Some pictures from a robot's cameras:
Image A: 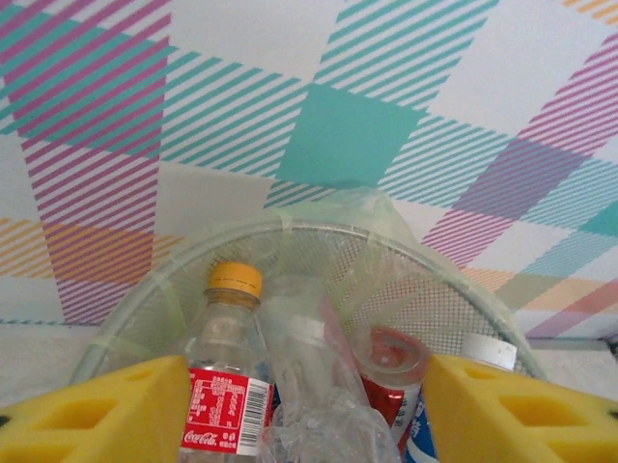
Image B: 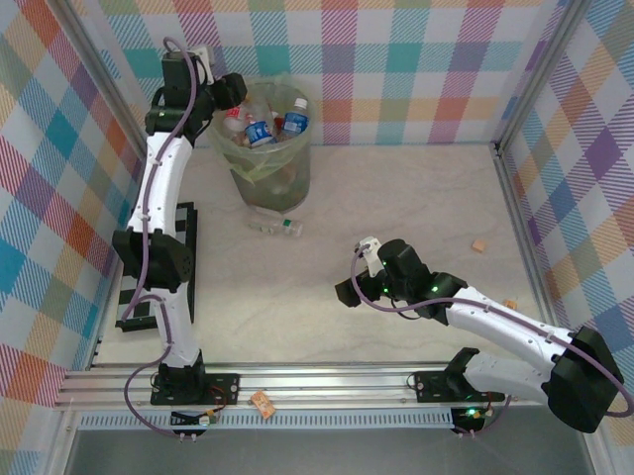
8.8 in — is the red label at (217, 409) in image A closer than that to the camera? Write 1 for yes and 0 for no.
1
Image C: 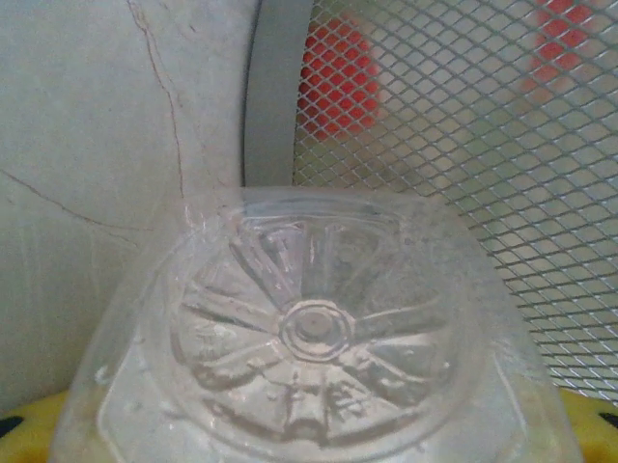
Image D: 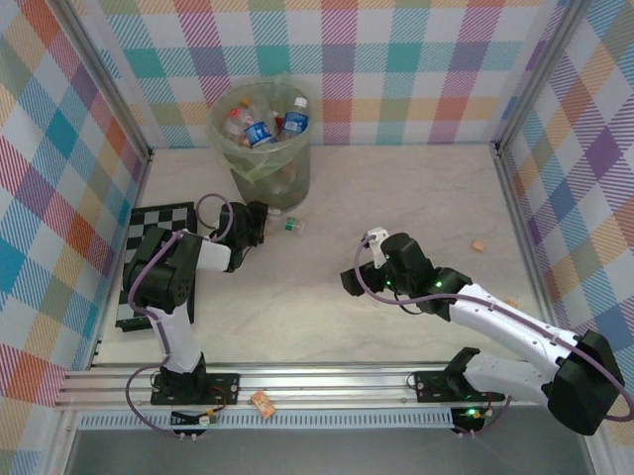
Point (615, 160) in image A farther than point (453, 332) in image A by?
2.7 in
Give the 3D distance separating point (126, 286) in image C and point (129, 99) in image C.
1.5 in
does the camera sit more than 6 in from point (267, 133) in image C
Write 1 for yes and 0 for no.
0
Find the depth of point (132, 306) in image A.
6.8 in
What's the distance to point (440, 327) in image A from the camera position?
10.7 in
